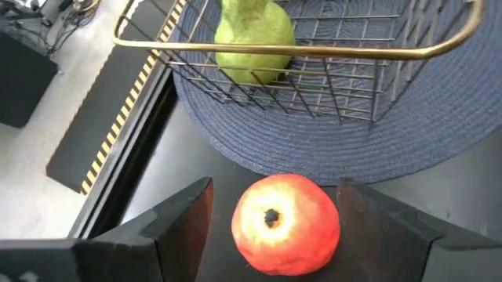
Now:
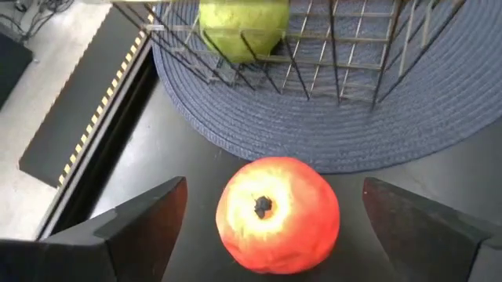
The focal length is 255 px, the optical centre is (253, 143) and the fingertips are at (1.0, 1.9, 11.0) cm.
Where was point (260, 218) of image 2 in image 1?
[269, 227]
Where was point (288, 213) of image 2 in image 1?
[292, 224]
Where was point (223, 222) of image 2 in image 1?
[237, 231]
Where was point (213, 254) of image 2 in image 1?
[231, 258]
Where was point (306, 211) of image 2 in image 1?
[308, 221]
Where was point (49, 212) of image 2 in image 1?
[86, 215]
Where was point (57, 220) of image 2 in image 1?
[94, 223]
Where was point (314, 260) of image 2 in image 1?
[316, 264]
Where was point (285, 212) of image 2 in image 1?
[290, 223]
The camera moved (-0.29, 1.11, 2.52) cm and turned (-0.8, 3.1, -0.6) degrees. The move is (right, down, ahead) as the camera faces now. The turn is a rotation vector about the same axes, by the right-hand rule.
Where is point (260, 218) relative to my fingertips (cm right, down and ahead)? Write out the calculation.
Same point in image 1: (269, 227)
Lens distortion: small
With the camera's turn undone = (269, 227) rotated by (0.8, -3.1, 0.6) degrees = (254, 223)
Disparity in x = 254 - 260 = -6 px, too small to triangulate
Depth ≈ 13.4 cm
Right of the camera = (x - centre x) · depth / focal length = (260 - 253) · 13.4 / 255 = 0.4 cm
Down from the camera = (y - centre y) · depth / focal length = (218 - 143) · 13.4 / 255 = 3.9 cm
Offset = (right, down, depth) - fingertips = (0.4, 3.9, 13.4) - (1.0, 1.9, 11.0) = (-0.6, 2.0, 2.4) cm
Between the fingers? no
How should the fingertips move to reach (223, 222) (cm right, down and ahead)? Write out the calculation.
Same point in image 1: (237, 231)
Lens distortion: small
With the camera's turn undone = (237, 231) rotated by (0.8, -3.1, 0.6) degrees = (222, 227)
Disparity in y = 227 - 222 = 5 px, too small to triangulate
Depth ≈ 14.5 cm
Right of the camera = (x - centre x) · depth / focal length = (223 - 253) · 14.5 / 255 = -1.7 cm
Down from the camera = (y - centre y) · depth / focal length = (222 - 143) · 14.5 / 255 = 4.5 cm
Offset = (right, down, depth) - fingertips = (-1.7, 4.5, 14.5) - (1.0, 1.9, 11.0) = (-2.7, 2.6, 3.5) cm
Between the fingers? no
